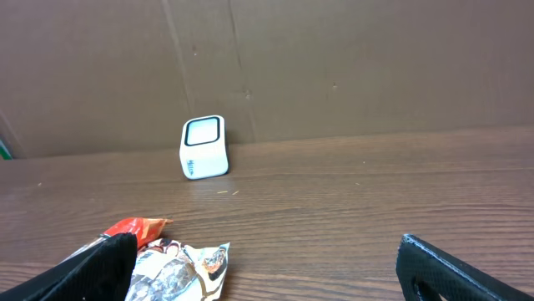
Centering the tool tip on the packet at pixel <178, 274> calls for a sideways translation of 89 mm to the left.
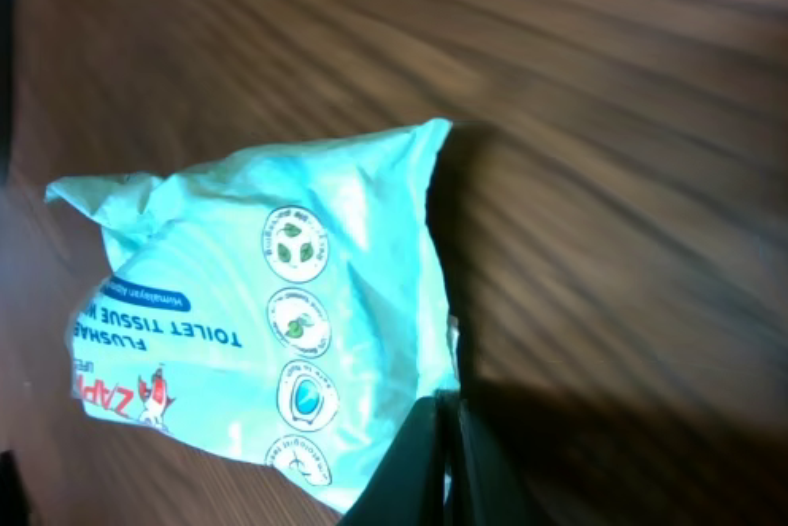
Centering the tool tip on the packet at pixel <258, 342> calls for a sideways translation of 37 mm to the left.
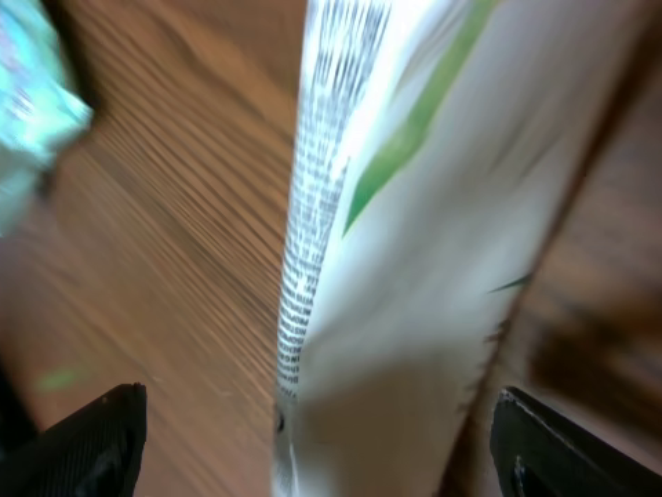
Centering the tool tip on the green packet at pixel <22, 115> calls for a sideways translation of 131 mm to the left.
